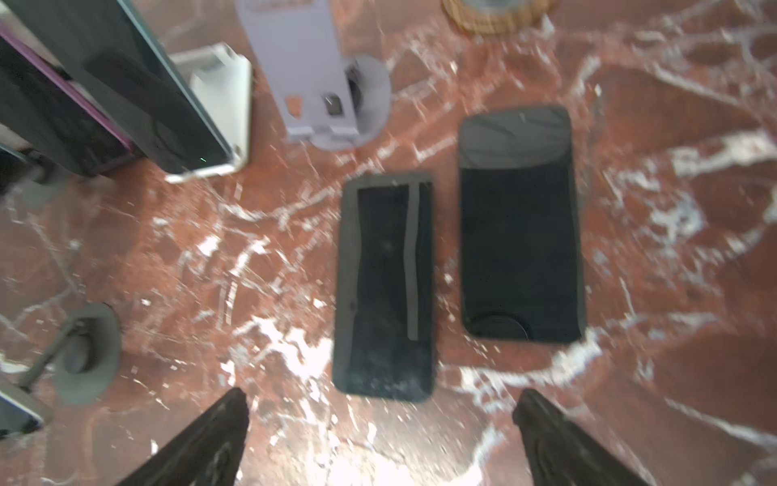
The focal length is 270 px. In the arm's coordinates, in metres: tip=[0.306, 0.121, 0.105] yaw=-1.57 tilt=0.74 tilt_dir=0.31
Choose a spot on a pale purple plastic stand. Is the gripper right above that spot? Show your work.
Pale purple plastic stand: at (292, 36)
Going straight down, the gripper lands at: (412, 359)
Gap right in the image ≈ -0.055 m
Gap up in the image ≈ 0.178 m
Image right, in the arm's axes = (cos(yaw), sin(yaw)) = (cos(-1.57), sin(-1.57)) = (0.001, -1.000)
Image up, in the arm's axes = (-sin(yaw), cos(yaw)) = (1.000, 0.001)
Move = gap right × image right + gap up × image up = -0.055 × (0.001, -1.000) + 0.178 × (1.000, 0.001) = (0.178, 0.055) m
New position = tip + move = (0.306, 0.121) + (0.178, 0.055) = (0.484, 0.176) m
Distance to move = √(0.178² + 0.055²) = 0.186 m
Lined up (within 0.02 m)? 0.186 ≥ 0.02, so no
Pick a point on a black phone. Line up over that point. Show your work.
Black phone: at (522, 262)
Going straight down, the gripper lands at: (412, 359)
Gap right in the image ≈ 0.072 m
Gap up in the image ≈ 0.057 m
Image right, in the arm's axes = (cos(yaw), sin(yaw)) = (cos(-1.57), sin(-1.57)) = (0.001, -1.000)
Image up, in the arm's axes = (-sin(yaw), cos(yaw)) = (1.000, 0.001)
Move = gap right × image right + gap up × image up = 0.072 × (0.001, -1.000) + 0.057 × (1.000, 0.001) = (0.057, -0.072) m
New position = tip + move = (0.306, 0.121) + (0.057, -0.072) = (0.363, 0.049) m
Distance to move = √(0.057² + (-0.072)²) = 0.092 m
Already lined up (within 0.02 m)? 0.092 ≥ 0.02, so no
